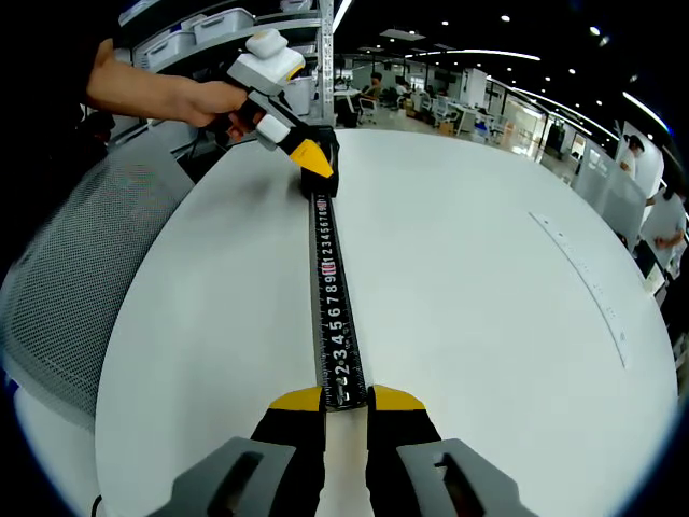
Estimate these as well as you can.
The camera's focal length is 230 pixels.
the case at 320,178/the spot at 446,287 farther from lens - the case at 320,178
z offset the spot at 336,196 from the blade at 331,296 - 0.116 meters
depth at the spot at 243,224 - 0.238 meters
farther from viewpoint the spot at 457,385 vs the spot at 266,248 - the spot at 266,248
